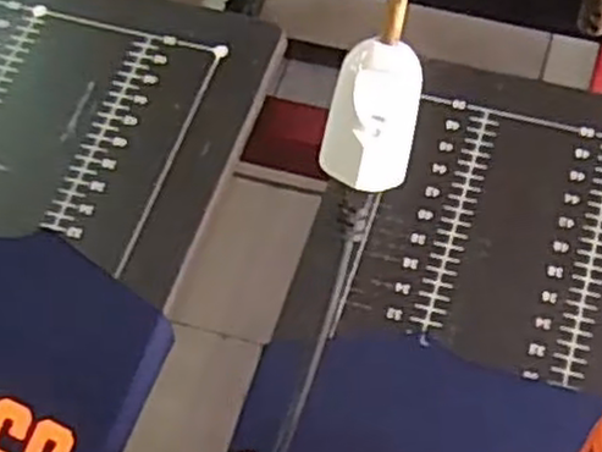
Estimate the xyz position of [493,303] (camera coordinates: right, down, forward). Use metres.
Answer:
(0.134, 0.054, 0.595)

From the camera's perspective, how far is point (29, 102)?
2.376ft

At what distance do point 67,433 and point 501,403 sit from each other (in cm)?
28.5

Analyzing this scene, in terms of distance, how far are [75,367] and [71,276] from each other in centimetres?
6.7

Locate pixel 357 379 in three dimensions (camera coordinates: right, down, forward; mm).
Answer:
(38, 101, 575)

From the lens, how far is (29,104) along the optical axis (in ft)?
2.370

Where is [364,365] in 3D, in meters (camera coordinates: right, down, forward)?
(0.043, 0.093, 0.579)

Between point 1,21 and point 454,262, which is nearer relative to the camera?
point 454,262

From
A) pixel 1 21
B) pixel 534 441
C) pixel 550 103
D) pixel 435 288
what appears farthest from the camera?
pixel 1 21

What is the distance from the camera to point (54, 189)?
680mm

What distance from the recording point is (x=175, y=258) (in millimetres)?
646

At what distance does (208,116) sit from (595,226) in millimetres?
306

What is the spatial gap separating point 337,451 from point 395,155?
0.228 metres

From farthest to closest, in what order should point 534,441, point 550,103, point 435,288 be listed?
point 550,103 > point 435,288 > point 534,441

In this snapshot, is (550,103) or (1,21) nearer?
(550,103)

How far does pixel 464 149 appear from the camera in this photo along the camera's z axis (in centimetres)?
65.3

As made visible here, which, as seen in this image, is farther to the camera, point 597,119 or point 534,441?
point 597,119

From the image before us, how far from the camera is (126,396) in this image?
595 mm

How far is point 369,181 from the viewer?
1.355 ft

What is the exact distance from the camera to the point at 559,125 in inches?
25.69

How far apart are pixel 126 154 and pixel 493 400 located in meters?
0.333

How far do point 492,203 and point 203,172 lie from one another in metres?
0.218

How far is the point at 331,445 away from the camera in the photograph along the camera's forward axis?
1.839 feet
